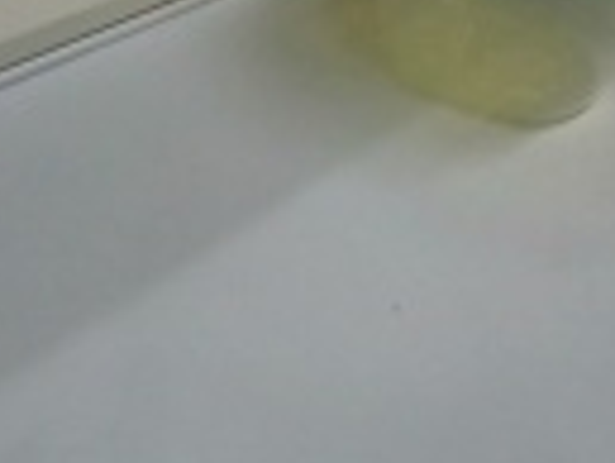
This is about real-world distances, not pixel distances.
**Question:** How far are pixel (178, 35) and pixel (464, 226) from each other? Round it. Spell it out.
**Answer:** four inches

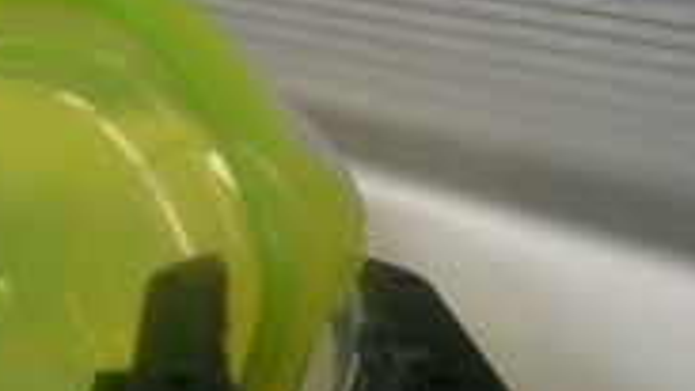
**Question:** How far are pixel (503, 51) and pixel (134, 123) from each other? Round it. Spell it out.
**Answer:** five inches

